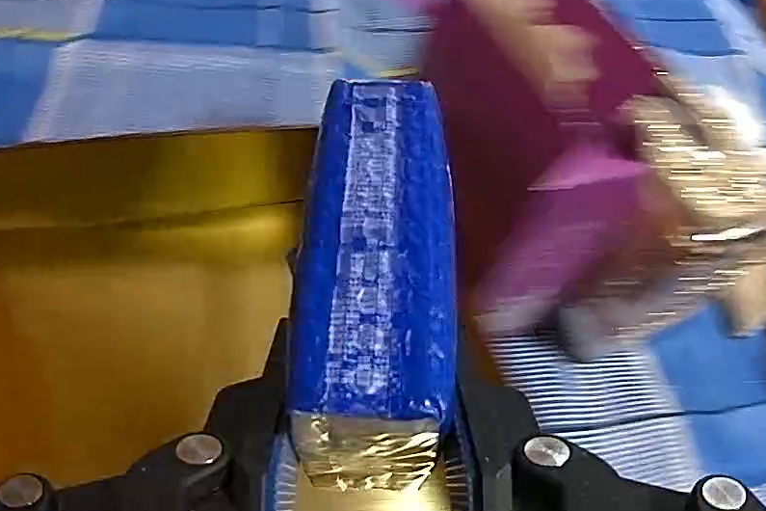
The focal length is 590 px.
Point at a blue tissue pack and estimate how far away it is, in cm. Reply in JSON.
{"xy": [378, 239], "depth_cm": 9.1}
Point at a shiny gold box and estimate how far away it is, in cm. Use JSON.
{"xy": [36, 328], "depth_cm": 23.0}
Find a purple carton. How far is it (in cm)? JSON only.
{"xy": [526, 124], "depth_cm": 19.8}
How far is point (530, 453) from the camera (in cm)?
7.3
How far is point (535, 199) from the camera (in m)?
0.191
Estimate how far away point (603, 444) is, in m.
0.247
